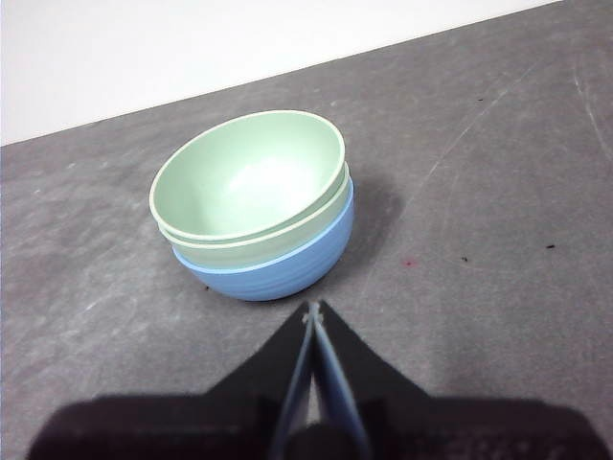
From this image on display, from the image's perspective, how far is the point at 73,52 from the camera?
2.476 ft

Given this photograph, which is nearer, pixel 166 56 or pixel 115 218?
pixel 115 218

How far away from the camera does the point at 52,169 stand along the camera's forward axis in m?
0.678

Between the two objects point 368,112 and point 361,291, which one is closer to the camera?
point 361,291

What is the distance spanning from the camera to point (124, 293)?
0.369 metres

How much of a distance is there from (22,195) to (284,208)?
48.0cm

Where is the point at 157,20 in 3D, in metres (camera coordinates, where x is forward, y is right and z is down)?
(0.712, -0.257, -0.341)

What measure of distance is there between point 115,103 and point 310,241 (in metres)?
0.702

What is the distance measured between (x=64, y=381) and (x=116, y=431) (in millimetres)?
307

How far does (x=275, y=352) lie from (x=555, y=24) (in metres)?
0.654

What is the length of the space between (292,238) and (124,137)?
563 millimetres

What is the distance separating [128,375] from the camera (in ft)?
0.965

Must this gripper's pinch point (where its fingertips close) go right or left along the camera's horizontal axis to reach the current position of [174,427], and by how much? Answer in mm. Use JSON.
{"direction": "left", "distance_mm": 17}

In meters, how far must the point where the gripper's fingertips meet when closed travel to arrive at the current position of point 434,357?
0.135

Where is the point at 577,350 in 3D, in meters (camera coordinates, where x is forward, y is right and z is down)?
(0.222, 0.135, 0.062)

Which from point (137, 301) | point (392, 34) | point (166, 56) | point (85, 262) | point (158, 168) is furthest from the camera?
point (166, 56)

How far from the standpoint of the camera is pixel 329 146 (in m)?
0.304

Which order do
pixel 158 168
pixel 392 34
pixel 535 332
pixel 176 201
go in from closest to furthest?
pixel 535 332 → pixel 176 201 → pixel 158 168 → pixel 392 34

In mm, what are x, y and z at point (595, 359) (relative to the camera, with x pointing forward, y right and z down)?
(216, 140, 66)

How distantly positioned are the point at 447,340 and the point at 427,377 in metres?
0.026

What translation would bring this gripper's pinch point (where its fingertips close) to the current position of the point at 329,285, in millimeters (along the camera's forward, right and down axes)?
(176, 11, 15)

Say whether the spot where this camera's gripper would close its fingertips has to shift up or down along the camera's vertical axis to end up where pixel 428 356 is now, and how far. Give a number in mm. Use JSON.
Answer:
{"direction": "down", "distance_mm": 46}

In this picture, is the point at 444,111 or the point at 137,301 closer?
the point at 137,301

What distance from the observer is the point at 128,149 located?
0.655m

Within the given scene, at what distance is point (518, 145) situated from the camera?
37.9 cm

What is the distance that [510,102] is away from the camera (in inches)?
17.46

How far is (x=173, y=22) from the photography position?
712 millimetres
